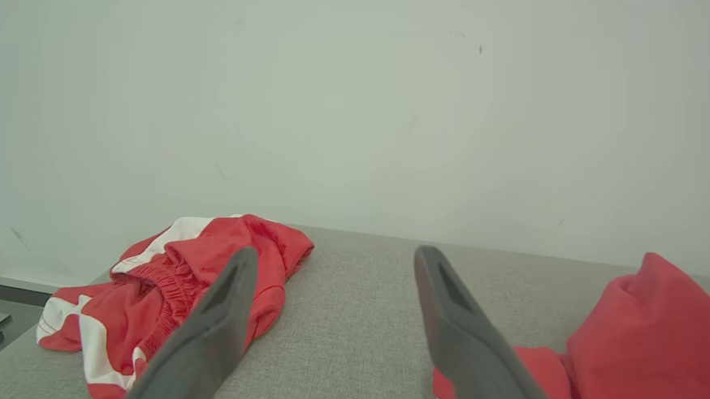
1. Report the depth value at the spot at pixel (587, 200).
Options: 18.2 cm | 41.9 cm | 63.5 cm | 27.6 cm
63.5 cm
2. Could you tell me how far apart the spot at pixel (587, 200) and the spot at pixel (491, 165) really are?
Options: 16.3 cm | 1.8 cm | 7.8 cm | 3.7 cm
16.3 cm
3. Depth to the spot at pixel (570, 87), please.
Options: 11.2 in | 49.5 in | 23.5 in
23.5 in
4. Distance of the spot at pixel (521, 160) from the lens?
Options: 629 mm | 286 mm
629 mm
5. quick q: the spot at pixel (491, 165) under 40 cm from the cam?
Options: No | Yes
No
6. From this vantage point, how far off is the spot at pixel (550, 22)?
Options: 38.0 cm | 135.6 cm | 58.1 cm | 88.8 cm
58.1 cm
